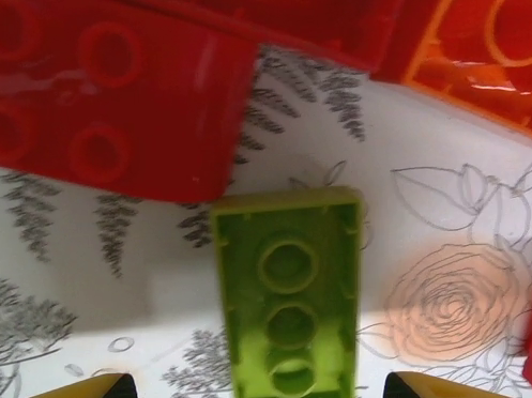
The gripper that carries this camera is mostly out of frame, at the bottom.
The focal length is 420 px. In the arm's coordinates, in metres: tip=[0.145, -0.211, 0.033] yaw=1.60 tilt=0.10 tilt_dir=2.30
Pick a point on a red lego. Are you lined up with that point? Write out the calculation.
Red lego: at (105, 90)
Where the gripper would land: (255, 357)
Gap right in the picture ≈ -0.025 m
Gap up in the picture ≈ 0.065 m
Picture right, in the arm's axes = (cos(yaw), sin(yaw)) = (cos(1.60), sin(1.60)) = (-0.029, 1.000)
Picture up, in the arm's axes = (-sin(yaw), cos(yaw)) = (-1.000, -0.029)
Move = gap right * picture right + gap up * picture up = -0.025 * (-0.029, 1.000) + 0.065 * (-1.000, -0.029) = (-0.064, -0.027) m
New position = tip + move = (0.145, -0.211) + (-0.064, -0.027) = (0.081, -0.238) m
Distance to move = sqrt((-0.064)^2 + (-0.027)^2) = 0.069 m
Lined up (within 0.02 m)? 0.069 >= 0.02, so no
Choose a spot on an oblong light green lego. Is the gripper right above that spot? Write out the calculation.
Oblong light green lego: at (288, 309)
Where the gripper would land: (255, 357)
Gap right in the picture ≈ 0.008 m
Gap up in the picture ≈ 0.014 m
Picture right, in the arm's axes = (cos(yaw), sin(yaw)) = (cos(1.60), sin(1.60)) = (-0.029, 1.000)
Picture up, in the arm's axes = (-sin(yaw), cos(yaw)) = (-1.000, -0.029)
Move = gap right * picture right + gap up * picture up = 0.008 * (-0.029, 1.000) + 0.014 * (-1.000, -0.029) = (-0.014, 0.008) m
New position = tip + move = (0.145, -0.211) + (-0.014, 0.008) = (0.131, -0.203) m
Distance to move = sqrt((-0.014)^2 + 0.008^2) = 0.016 m
Lined up (within 0.02 m)? 0.016 < 0.02, so yes
